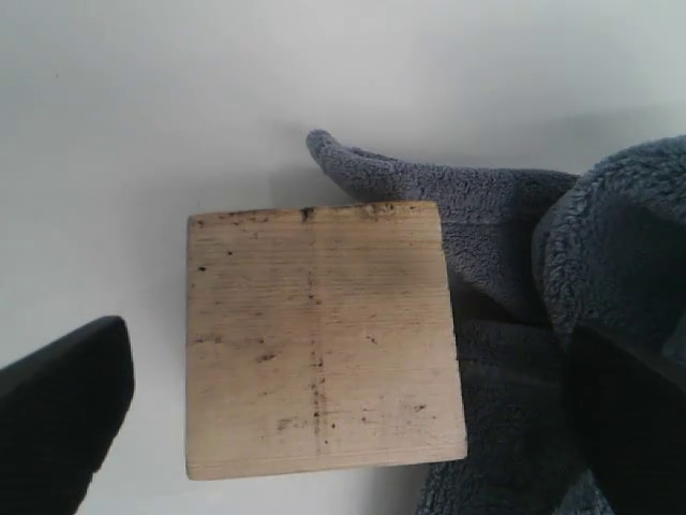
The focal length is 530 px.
the cube near x=321, y=338 forward offset from fingertips along the gripper's pointing direction: 0.034 m
Euclidean distance to the towel near x=516, y=246 from fingertips: 0.110 m
L/R offset from the fingertips to the cube near x=321, y=338: left 0.007 m
